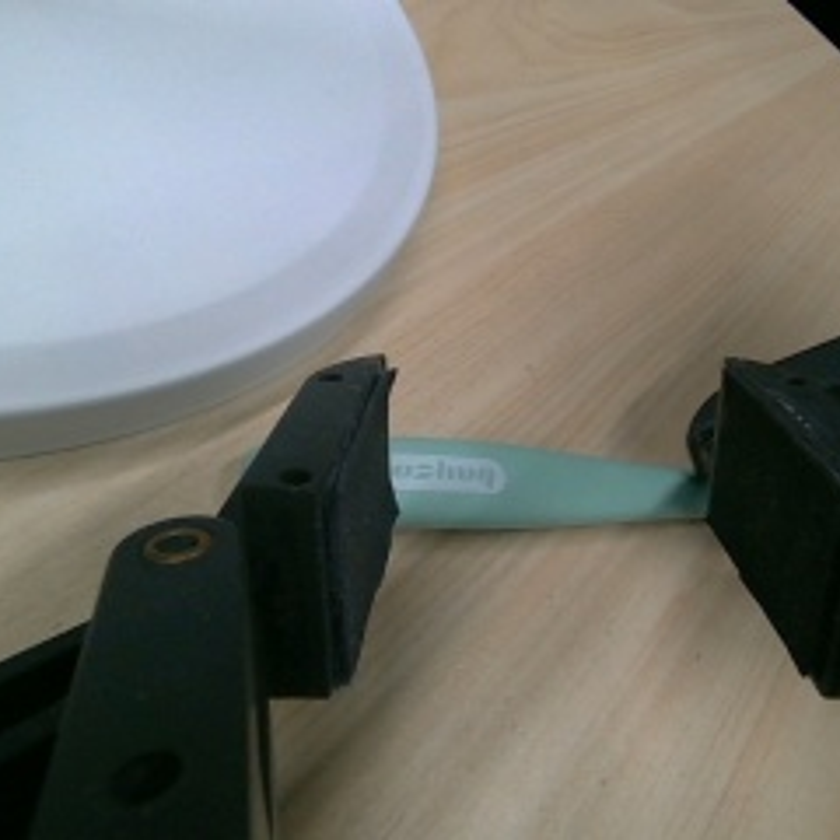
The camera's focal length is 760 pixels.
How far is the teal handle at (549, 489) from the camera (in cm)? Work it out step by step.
Actual span ≈ 1.5 cm
Opposite edges: (549, 449), (549, 526)
Span in the image = 526 - 449 = 77 px
Depth = focal length * actual span / span in the image = 760 * 1.5 / 77 = 14.8 cm
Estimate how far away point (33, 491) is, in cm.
11.3
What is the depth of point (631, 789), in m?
0.133
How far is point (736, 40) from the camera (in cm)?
34.0
